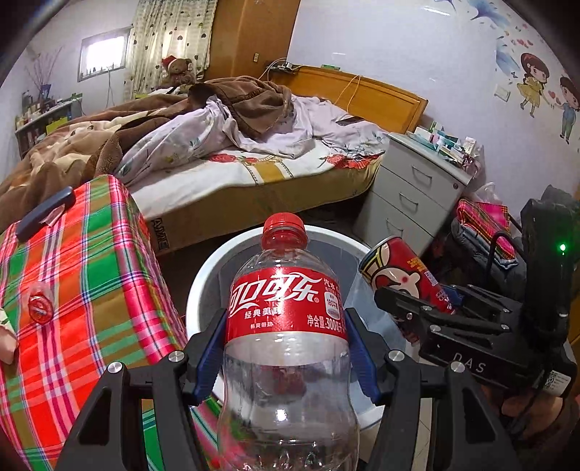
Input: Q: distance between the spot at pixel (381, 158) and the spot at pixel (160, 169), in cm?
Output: 88.6 cm
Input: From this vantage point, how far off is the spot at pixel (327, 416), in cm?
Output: 6.6 cm
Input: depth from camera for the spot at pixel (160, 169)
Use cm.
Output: 53.6 cm
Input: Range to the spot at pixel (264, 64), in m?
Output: 1.460 m
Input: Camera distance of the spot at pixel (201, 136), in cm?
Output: 59.0 cm
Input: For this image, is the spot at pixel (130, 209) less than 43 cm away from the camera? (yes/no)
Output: yes
